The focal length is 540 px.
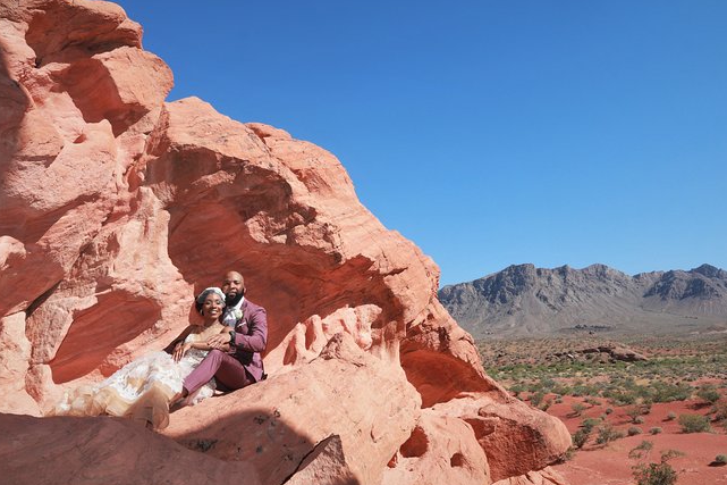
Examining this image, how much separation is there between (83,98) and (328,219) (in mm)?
3489

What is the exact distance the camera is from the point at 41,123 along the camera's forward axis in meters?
5.68

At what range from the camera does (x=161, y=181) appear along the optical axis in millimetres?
7007

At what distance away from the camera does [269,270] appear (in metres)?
8.02

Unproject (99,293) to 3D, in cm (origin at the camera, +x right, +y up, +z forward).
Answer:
(-309, -60, 638)

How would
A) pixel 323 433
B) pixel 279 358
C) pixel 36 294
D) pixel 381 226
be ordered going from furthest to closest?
pixel 381 226 → pixel 279 358 → pixel 36 294 → pixel 323 433

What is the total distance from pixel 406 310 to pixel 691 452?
1063 cm

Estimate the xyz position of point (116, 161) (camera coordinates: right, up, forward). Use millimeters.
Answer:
(-3004, 978, 6617)

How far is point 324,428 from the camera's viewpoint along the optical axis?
5.10 m

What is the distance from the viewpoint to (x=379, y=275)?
339 inches

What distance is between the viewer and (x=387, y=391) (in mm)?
6132

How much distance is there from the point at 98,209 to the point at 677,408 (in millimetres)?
22798

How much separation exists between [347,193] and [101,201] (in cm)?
382

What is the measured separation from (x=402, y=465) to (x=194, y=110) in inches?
220

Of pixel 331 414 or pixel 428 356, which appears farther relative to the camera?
pixel 428 356

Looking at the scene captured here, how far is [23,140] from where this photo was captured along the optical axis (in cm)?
546

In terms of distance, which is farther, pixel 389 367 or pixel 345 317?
pixel 345 317

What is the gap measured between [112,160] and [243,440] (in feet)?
12.5

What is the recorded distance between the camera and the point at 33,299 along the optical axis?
6.10 metres

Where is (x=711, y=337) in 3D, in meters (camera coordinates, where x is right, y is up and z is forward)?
(44.13, -12.08, 68.24)

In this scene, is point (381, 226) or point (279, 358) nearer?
point (279, 358)

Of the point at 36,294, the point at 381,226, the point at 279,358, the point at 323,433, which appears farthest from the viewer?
the point at 381,226

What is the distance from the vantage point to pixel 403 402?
20.7 feet
